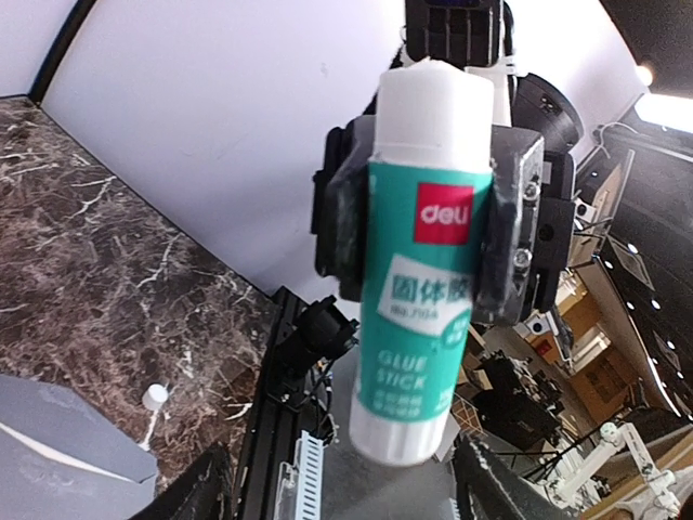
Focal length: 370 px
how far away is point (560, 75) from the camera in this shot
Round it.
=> The camera is 0.58 meters from point (560, 75).
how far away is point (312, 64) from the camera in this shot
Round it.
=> The camera is 0.60 meters from point (312, 64).
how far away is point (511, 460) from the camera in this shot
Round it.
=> The camera is 2.78 meters from point (511, 460).
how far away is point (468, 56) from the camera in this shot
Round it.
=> The camera is 0.12 meters from point (468, 56).
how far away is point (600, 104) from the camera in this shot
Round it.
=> The camera is 0.60 meters from point (600, 104).
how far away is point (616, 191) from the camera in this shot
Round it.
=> The camera is 0.52 meters from point (616, 191).
